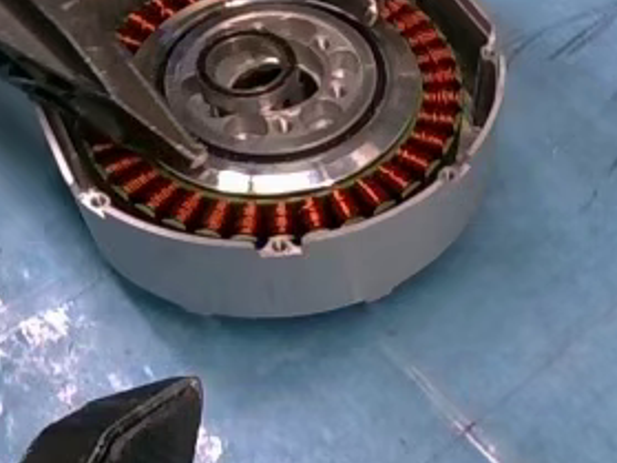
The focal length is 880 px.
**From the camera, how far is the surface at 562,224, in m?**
0.190 meters

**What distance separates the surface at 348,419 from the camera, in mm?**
163 millimeters

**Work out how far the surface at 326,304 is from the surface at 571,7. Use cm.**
12.0 centimeters

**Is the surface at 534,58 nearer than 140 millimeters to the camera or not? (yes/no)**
no

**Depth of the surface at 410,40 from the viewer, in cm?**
18.6 centimeters

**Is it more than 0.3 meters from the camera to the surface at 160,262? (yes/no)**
no

